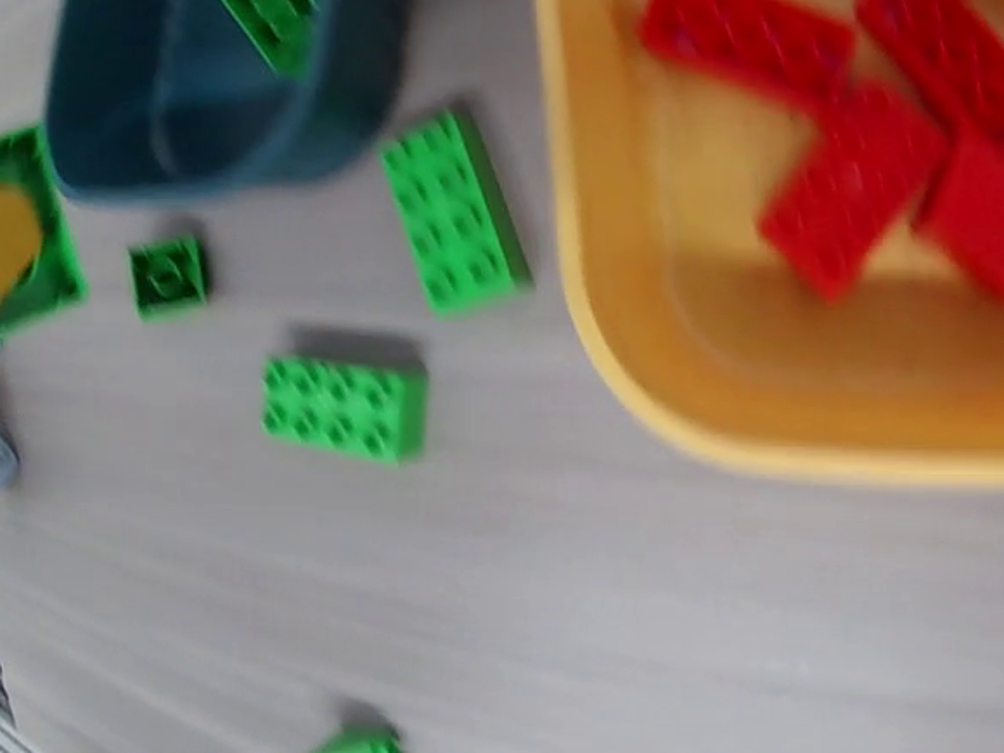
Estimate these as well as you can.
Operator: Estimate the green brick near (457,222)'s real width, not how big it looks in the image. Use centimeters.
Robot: 3.5 cm wide.
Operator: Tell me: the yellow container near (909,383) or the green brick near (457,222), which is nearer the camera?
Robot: The yellow container is nearer the lens.
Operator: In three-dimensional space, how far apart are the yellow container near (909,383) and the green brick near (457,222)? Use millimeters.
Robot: Roughly 153 mm.
